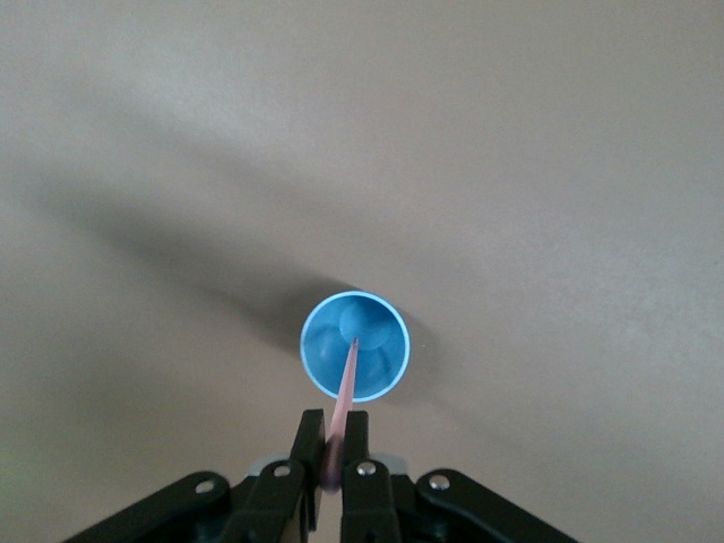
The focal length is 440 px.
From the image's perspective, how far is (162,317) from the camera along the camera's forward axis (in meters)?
0.426

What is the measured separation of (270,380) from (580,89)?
15.28 inches

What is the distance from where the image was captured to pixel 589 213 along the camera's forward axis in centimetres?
38.8

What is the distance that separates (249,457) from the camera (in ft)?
1.398

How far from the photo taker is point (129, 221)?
1.391 feet

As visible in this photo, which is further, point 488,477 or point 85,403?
point 85,403

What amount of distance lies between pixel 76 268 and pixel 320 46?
321 millimetres

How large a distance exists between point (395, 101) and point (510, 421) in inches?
12.31

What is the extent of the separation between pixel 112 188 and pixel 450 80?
33.7 centimetres

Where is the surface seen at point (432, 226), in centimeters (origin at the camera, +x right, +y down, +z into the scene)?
(6.2, -4.2, 40.0)

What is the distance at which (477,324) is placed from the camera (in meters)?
0.401

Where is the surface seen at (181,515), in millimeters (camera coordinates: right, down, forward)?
(-42, 55, 99)

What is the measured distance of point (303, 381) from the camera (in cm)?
41.7

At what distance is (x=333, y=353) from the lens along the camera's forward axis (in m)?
0.372

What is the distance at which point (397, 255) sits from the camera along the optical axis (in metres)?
0.404

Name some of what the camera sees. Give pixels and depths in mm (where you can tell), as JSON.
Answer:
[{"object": "blue cup", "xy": [382, 346], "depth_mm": 398}, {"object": "chopstick", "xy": [344, 411]}]

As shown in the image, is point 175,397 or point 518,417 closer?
point 518,417
